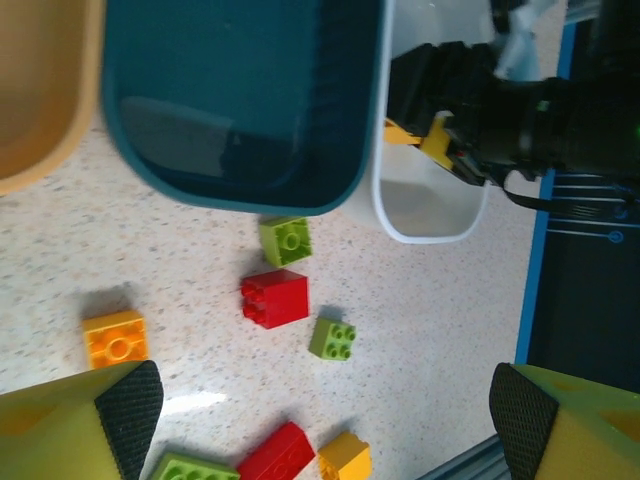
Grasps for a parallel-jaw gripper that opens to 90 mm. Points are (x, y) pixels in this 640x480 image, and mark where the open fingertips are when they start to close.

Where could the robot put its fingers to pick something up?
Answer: [[303, 372], [352, 304]]

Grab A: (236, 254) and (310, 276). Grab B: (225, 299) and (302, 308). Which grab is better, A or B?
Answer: B

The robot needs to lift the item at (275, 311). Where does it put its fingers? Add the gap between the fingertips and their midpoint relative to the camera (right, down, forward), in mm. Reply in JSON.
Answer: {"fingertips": [[261, 250], [273, 338]], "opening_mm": 72, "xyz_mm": [-40, 43, 298]}

